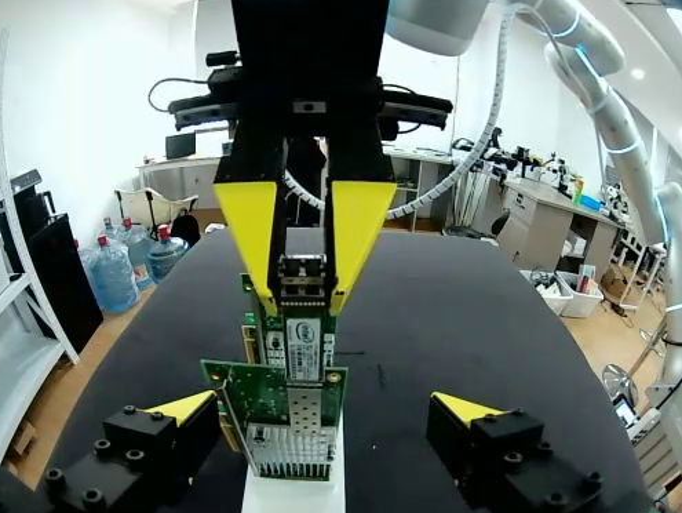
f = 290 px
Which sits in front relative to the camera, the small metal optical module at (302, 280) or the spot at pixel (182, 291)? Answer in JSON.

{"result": "small metal optical module at (302, 280)"}

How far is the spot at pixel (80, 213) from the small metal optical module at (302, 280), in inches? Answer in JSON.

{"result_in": 91.9}

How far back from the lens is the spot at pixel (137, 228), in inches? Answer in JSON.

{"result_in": 63.8}

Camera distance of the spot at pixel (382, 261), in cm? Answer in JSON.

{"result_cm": 52.8}

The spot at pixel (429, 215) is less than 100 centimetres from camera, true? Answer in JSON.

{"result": false}

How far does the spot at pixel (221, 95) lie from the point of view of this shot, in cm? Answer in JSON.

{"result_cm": 12.1}

